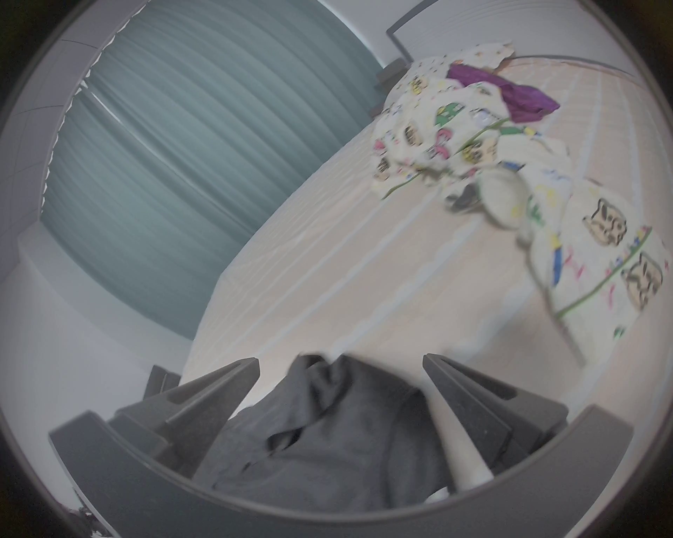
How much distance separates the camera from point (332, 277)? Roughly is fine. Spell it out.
Twenty-six centimetres.
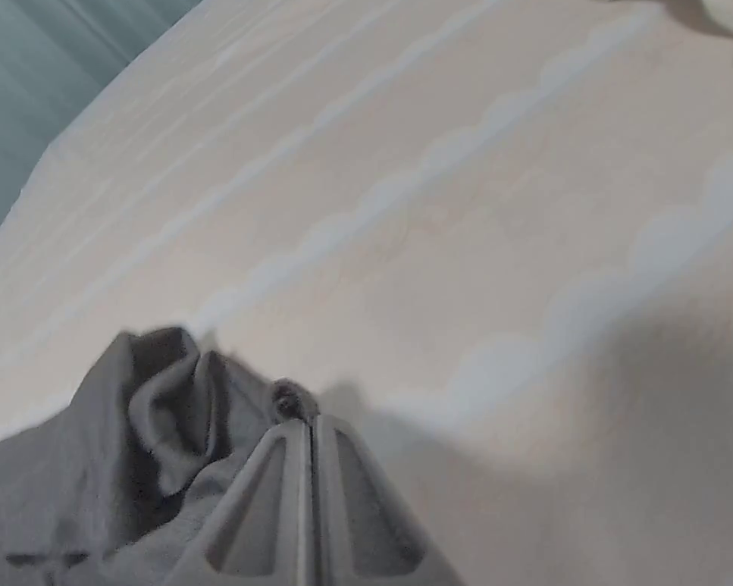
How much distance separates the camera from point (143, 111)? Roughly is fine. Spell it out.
Forty-one centimetres.
